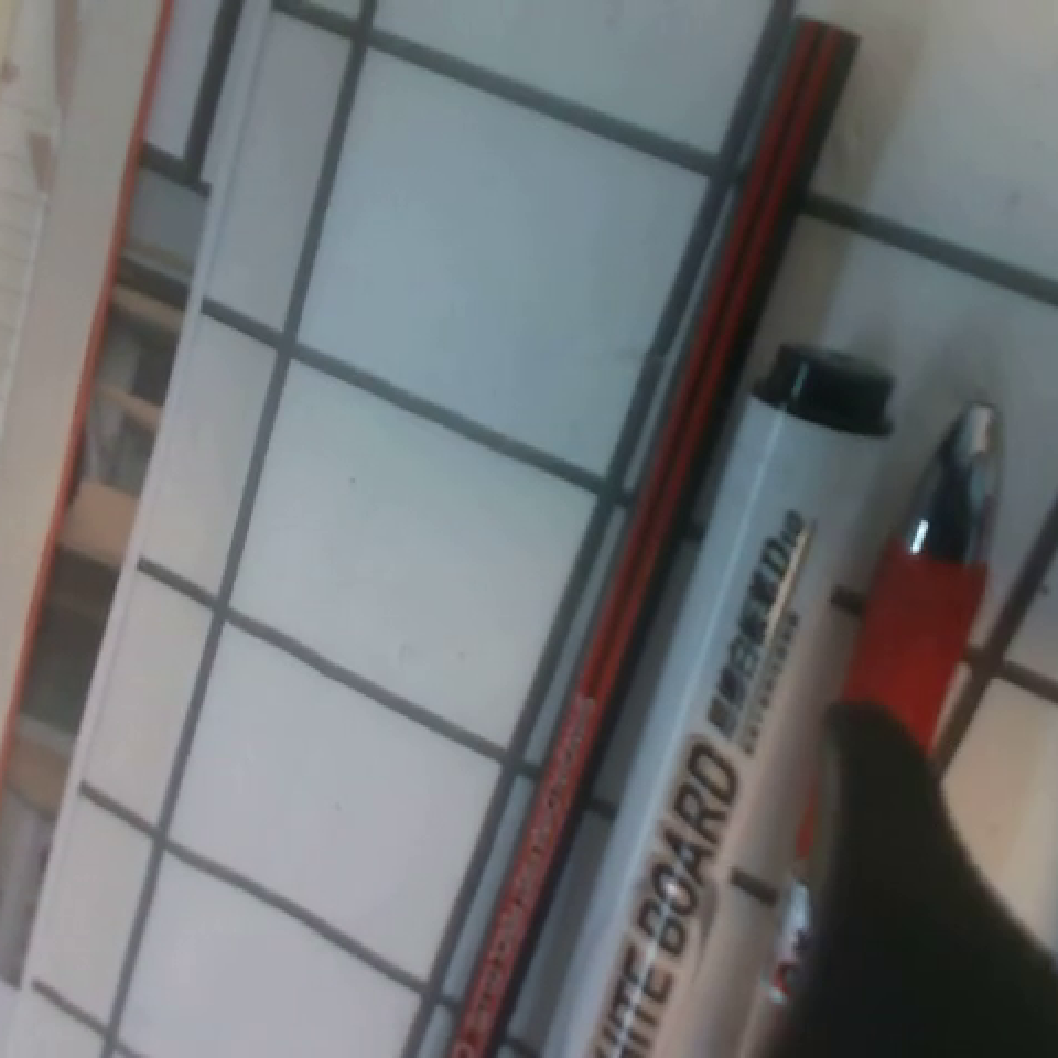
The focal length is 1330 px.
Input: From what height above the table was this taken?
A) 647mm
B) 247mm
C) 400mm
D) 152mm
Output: D
